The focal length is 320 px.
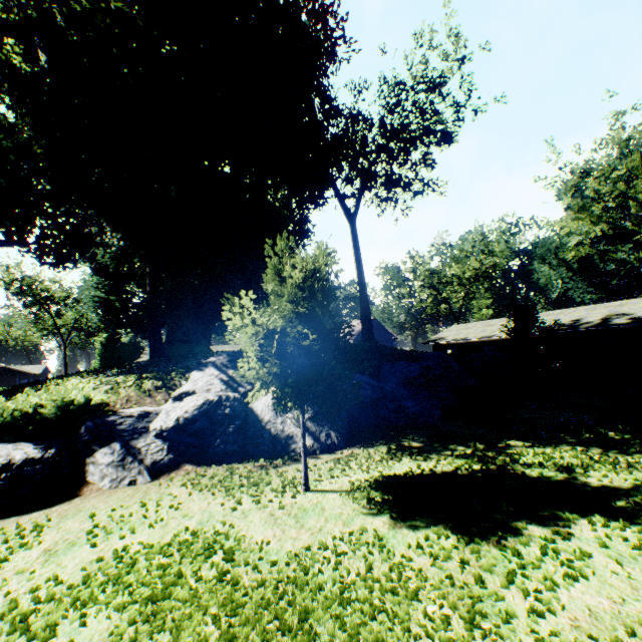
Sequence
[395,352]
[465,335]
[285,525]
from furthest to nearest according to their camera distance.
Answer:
[465,335] > [395,352] > [285,525]

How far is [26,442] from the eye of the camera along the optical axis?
24.3 ft

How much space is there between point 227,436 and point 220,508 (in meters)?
2.81

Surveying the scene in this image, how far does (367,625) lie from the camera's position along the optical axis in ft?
9.66

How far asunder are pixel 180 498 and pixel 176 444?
2.31 metres

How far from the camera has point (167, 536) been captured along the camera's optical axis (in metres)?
4.93

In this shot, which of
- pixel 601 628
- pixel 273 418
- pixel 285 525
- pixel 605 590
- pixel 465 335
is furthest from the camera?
pixel 465 335

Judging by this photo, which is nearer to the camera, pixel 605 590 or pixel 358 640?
pixel 358 640

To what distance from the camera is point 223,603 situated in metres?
3.41

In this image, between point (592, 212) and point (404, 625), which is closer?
point (404, 625)

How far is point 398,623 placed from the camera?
303 cm

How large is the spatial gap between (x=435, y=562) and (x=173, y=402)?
27.6 ft

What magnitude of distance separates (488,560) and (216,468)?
6.23 meters

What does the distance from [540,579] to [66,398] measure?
33.2ft

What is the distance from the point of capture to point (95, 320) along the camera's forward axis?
32344mm

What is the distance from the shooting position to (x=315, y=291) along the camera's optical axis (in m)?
5.90

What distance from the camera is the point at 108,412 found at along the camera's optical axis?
8484 millimetres

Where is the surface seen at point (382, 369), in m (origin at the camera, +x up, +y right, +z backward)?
(-2.15, 2.73, -14.21)

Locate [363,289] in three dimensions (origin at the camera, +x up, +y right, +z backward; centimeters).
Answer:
(190, 257, -1933)

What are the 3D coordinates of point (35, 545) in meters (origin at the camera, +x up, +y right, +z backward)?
(-3.43, -4.37, -4.92)

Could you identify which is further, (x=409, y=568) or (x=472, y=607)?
(x=409, y=568)

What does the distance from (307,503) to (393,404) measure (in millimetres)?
6478

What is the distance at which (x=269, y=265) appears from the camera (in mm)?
6574
